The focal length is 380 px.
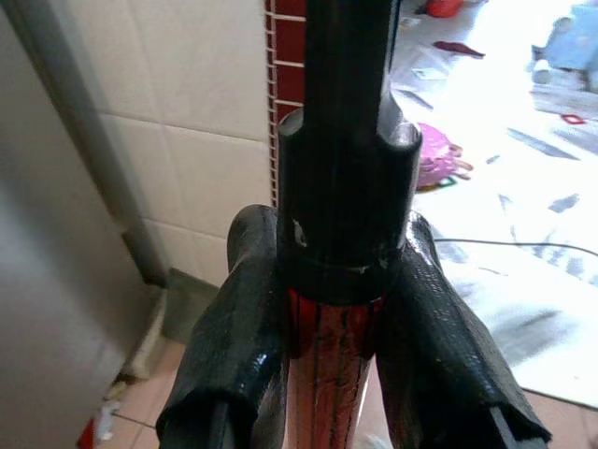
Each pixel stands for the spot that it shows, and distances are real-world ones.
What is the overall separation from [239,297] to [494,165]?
1512 mm

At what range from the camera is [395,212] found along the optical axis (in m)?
0.060

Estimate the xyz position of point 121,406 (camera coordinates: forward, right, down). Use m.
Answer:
(0.788, -0.368, 0.383)

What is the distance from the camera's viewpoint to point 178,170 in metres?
0.672

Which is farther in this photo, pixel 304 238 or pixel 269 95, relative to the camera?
pixel 269 95

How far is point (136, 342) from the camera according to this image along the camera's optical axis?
79.5cm

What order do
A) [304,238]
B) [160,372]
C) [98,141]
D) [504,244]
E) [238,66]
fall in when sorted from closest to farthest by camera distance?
[304,238] → [238,66] → [98,141] → [160,372] → [504,244]

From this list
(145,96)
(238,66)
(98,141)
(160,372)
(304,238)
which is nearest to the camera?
(304,238)

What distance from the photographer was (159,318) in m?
0.839

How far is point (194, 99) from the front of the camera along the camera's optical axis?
0.555 m

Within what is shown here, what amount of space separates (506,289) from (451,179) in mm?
457

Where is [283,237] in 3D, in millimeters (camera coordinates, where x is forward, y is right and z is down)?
(66, -3, 3)

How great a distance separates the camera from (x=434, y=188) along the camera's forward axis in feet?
4.184

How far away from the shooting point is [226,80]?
51.5 cm

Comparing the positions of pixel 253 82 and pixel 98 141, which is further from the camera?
pixel 98 141

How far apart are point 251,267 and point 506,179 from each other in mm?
1455

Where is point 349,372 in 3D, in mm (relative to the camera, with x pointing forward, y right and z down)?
(82, 11, 32)

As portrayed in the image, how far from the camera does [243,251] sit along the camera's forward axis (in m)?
0.077

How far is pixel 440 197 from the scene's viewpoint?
124.1 centimetres

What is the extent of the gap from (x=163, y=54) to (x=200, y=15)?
8.9 cm

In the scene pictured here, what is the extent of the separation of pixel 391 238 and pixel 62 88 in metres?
0.729

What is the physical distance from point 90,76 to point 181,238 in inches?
13.81

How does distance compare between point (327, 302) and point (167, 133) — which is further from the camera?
point (167, 133)
